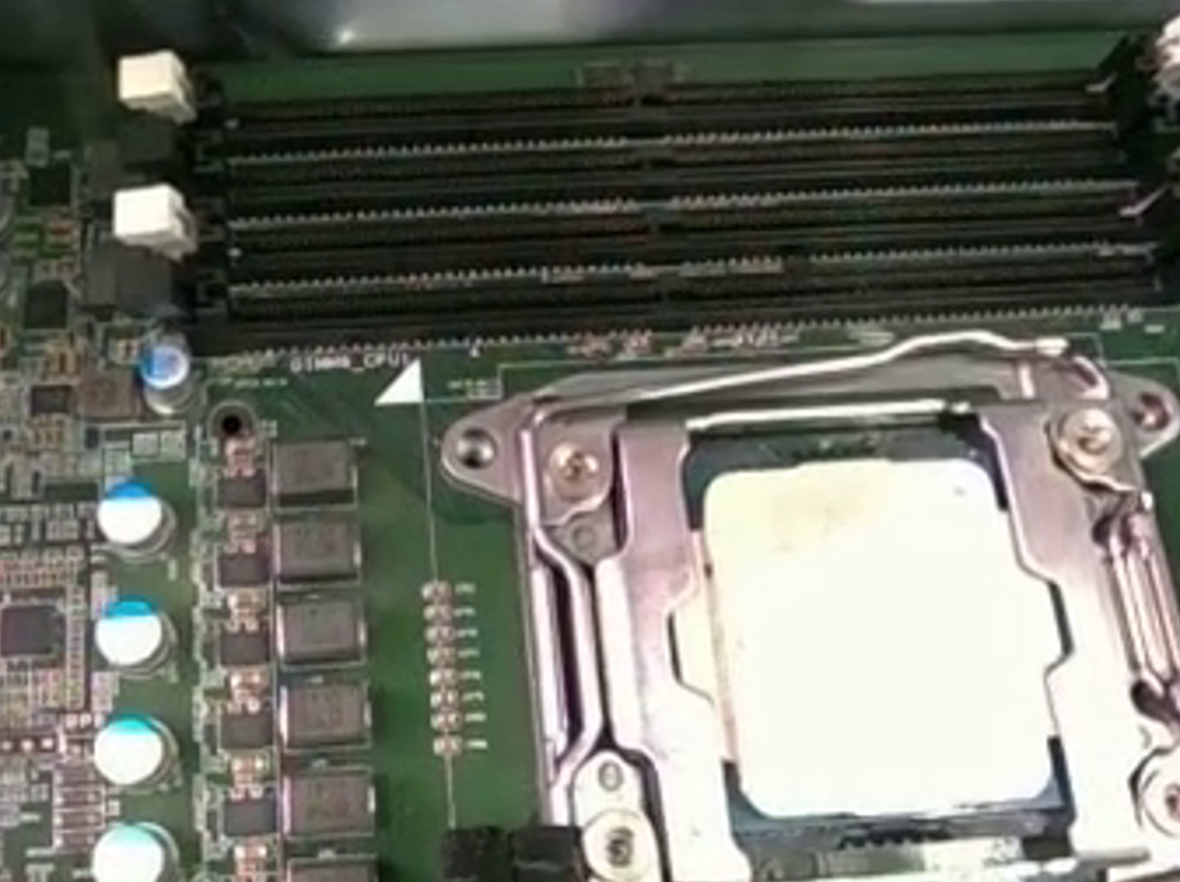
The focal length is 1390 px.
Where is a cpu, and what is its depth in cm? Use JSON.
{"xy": [877, 631], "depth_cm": 17.3}
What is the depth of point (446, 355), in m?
0.19
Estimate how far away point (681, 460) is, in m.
0.18
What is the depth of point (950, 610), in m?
0.17
